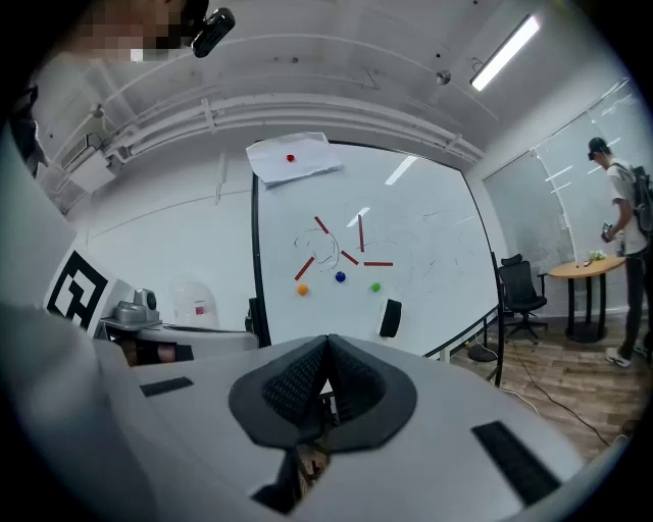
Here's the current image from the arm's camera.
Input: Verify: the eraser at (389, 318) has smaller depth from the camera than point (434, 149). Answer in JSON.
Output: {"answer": true}
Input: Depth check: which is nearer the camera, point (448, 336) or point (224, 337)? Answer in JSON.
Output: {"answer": "point (224, 337)"}
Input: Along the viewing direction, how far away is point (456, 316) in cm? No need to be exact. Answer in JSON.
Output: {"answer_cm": 51}
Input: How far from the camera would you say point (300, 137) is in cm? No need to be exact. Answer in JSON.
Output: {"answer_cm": 51}
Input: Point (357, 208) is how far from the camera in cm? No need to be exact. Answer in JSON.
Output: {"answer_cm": 51}
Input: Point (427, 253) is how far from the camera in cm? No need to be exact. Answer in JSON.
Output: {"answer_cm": 53}
